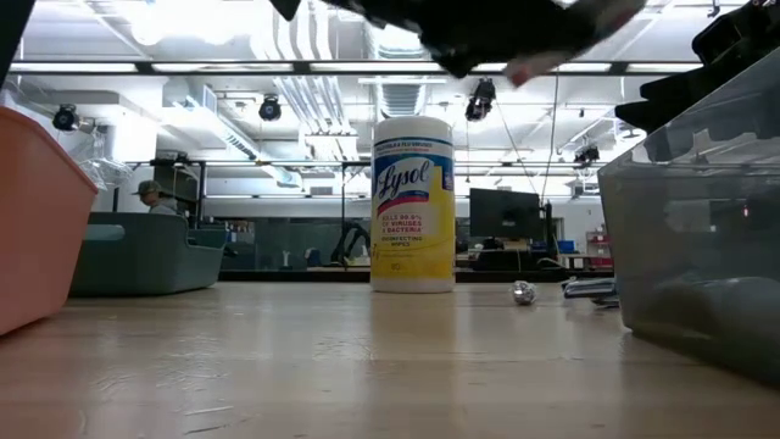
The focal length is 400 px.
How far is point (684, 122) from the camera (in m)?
0.397
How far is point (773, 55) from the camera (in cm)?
34.4
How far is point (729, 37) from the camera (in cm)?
36.5
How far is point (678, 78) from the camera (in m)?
0.339
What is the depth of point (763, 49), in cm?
34.7
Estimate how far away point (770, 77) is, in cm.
31.0
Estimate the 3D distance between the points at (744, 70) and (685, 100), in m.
0.043
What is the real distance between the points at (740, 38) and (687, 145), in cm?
10.5
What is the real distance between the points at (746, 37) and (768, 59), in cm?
5.6
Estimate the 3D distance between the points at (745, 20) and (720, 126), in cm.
9.2
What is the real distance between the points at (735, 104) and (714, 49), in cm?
9.9
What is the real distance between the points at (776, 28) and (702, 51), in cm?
9.6
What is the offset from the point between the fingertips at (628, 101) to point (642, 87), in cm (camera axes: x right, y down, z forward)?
-0.1, -0.6, -2.3
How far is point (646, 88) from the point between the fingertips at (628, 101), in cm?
2.4
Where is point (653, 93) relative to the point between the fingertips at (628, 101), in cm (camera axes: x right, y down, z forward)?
0.6, 0.0, -2.6
